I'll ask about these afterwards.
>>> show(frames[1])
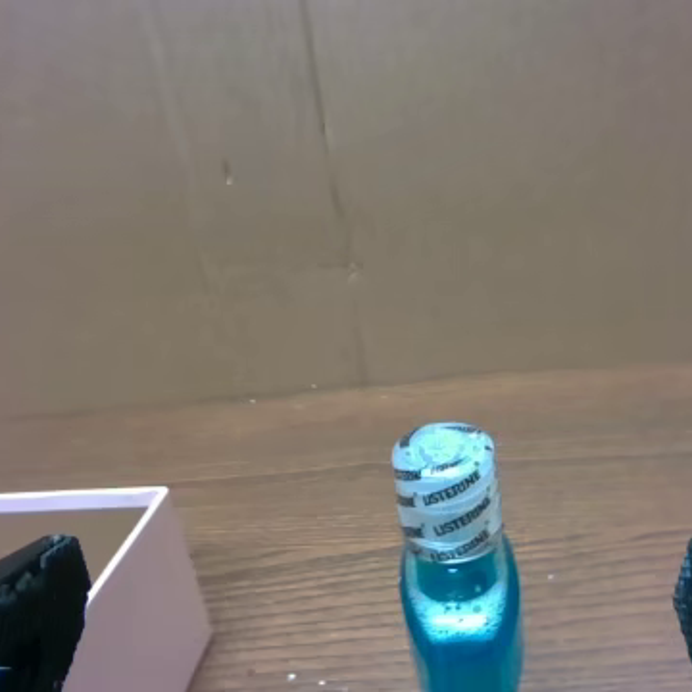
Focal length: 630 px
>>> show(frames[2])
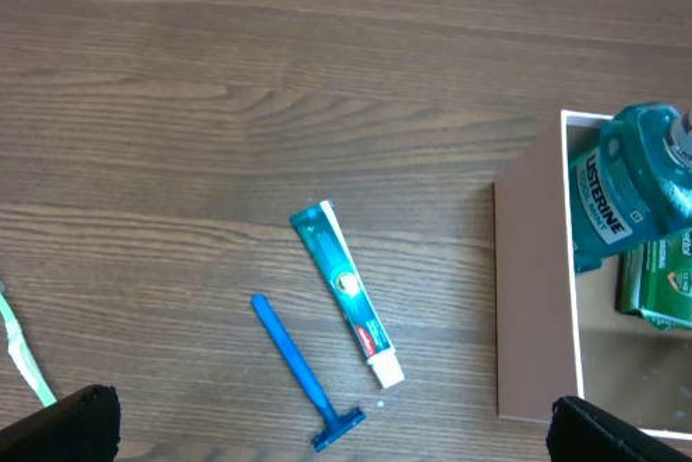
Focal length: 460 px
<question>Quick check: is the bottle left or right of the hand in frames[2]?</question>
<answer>right</answer>
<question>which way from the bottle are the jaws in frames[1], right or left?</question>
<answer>left</answer>
